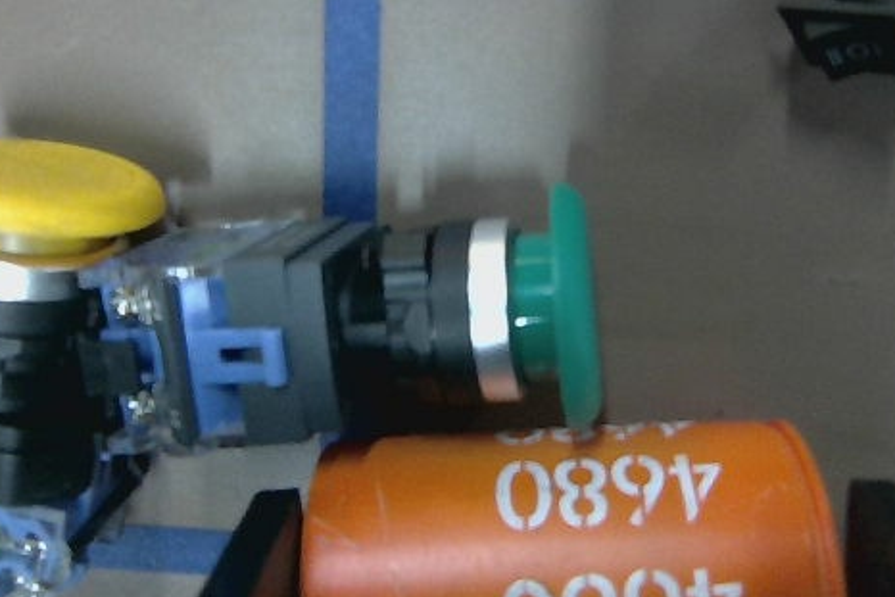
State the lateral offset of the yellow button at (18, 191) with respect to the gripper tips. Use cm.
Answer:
Left 8.5 cm
